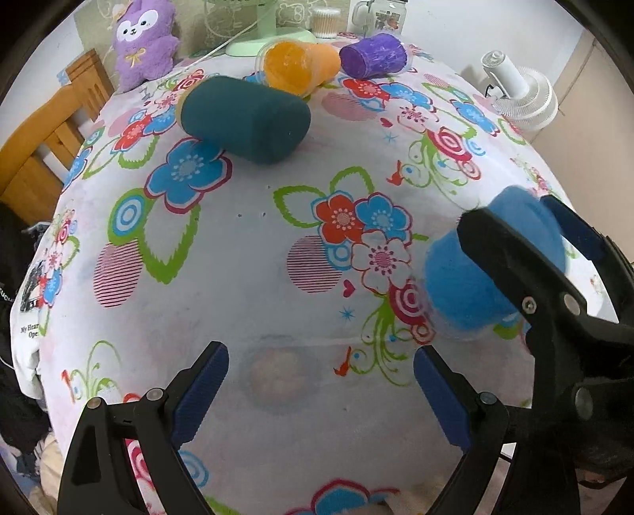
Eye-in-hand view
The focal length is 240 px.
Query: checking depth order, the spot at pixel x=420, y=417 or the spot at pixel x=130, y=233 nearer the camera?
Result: spot at pixel x=420, y=417
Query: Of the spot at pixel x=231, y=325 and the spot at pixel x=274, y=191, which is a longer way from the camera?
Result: spot at pixel x=274, y=191
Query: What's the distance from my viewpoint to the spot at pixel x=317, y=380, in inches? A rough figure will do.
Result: 5
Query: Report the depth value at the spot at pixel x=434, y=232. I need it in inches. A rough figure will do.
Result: 7
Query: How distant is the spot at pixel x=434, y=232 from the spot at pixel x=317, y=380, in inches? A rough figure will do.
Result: 5
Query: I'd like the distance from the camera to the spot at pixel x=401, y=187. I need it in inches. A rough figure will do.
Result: 7
